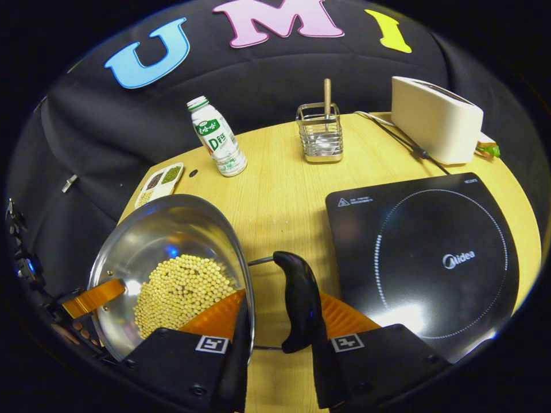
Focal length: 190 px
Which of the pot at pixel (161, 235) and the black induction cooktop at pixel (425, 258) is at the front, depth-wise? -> the black induction cooktop
